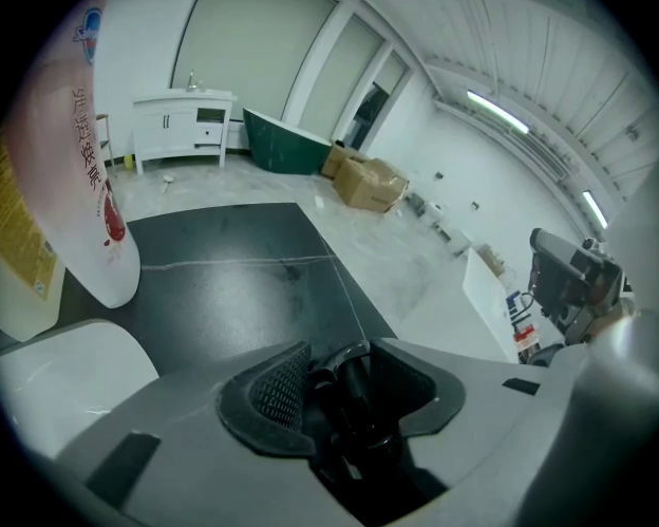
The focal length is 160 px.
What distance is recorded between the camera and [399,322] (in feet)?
3.92

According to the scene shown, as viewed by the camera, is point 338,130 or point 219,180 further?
point 338,130

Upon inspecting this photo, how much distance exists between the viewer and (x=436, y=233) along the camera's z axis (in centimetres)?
326.8

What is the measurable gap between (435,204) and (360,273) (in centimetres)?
305.4

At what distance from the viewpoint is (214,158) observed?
1.57m

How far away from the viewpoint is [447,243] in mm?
3212

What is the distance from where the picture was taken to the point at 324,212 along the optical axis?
1728mm

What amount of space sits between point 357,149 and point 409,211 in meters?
1.82

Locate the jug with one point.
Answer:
(18, 270)

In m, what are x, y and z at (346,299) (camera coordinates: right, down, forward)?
(0.015, 0.032, 0.140)

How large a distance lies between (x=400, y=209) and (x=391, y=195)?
1.15 meters

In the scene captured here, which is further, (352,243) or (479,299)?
(352,243)

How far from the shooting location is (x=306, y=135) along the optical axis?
1.80 m

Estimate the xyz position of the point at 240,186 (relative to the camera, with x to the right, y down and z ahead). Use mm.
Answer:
(-915, -783, 1436)

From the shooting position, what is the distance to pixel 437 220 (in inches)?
126.77

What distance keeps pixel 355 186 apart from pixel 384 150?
2.24 metres

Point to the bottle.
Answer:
[74, 173]

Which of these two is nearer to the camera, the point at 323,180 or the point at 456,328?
the point at 456,328

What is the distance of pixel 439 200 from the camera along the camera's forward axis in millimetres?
3321
